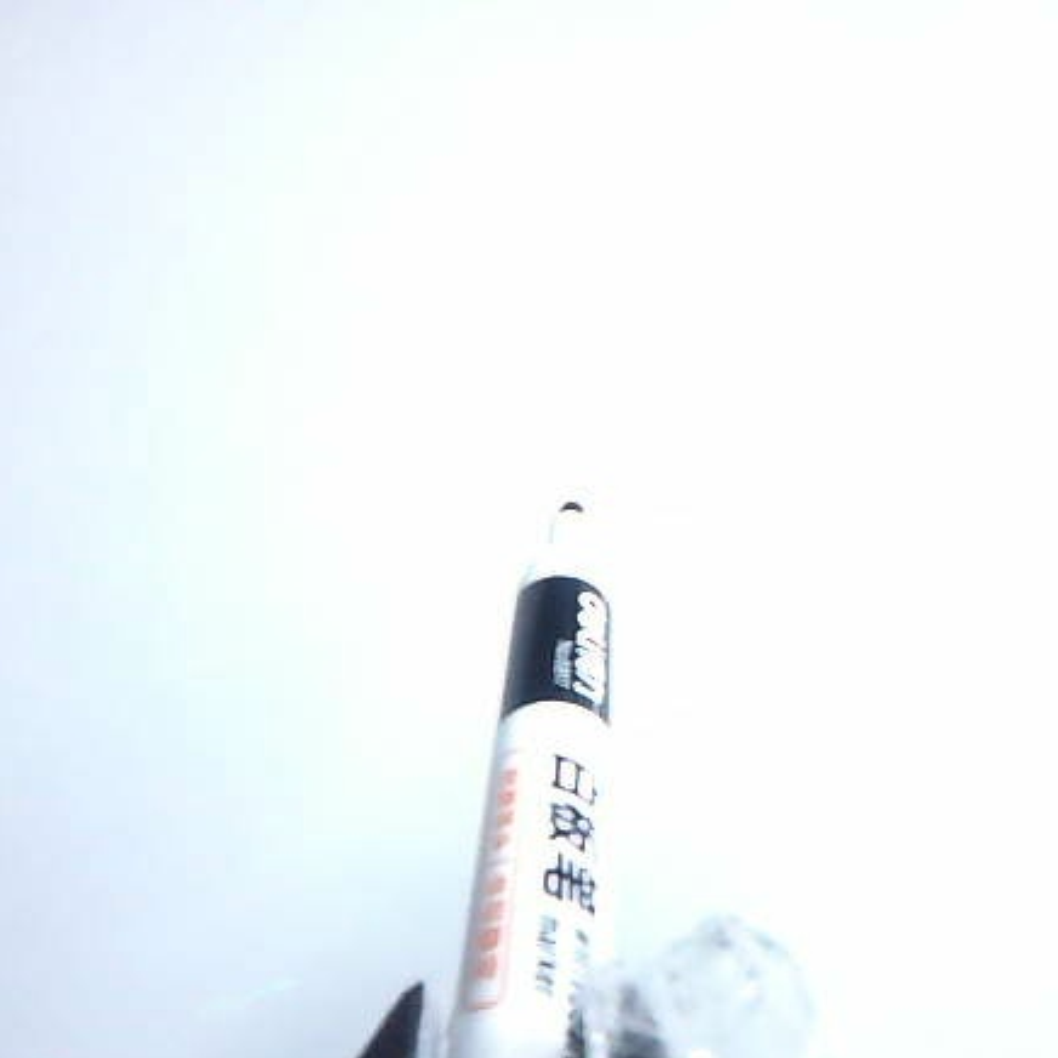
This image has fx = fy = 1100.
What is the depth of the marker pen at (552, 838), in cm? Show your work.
Real size ≈ 1.3 cm
Endpoints: (483, 830), (601, 844)
Size in pixels = √((601 − 483)² + (844 − 830)²) = 119 px
Distance = focal length × real size / size in pixels = 1100 × 1.3 / 119 = 12.0 cm
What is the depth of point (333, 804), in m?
0.31
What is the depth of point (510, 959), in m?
0.10
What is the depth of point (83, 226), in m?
0.36
